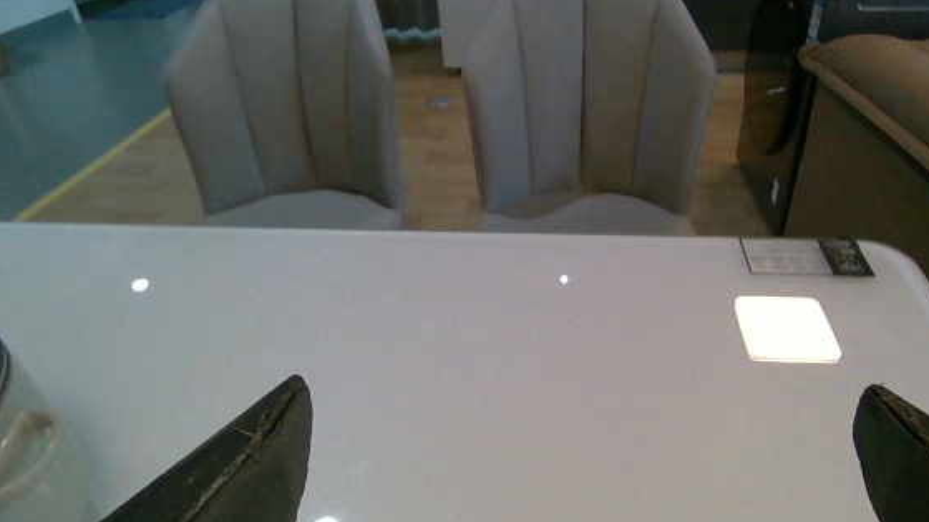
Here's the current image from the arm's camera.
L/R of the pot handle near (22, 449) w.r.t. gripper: left
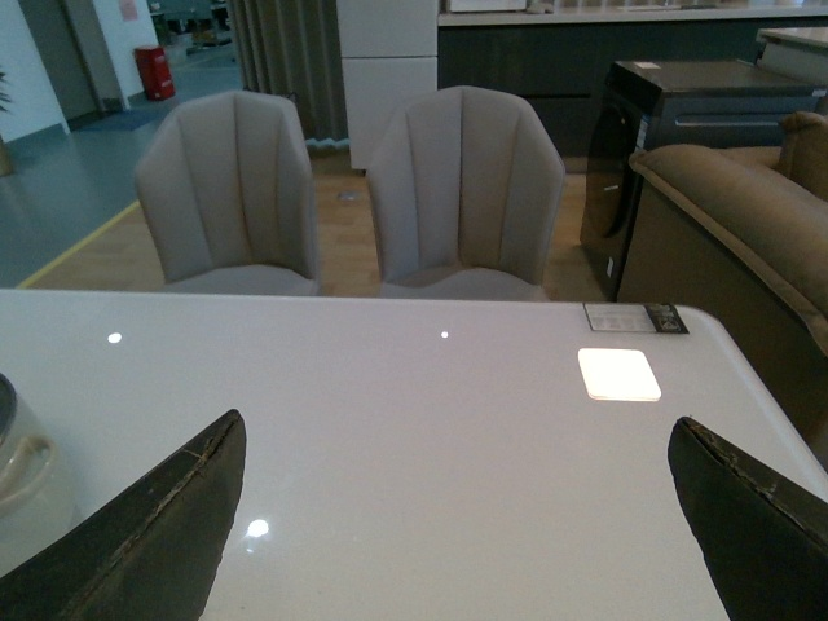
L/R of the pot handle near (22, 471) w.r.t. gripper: left
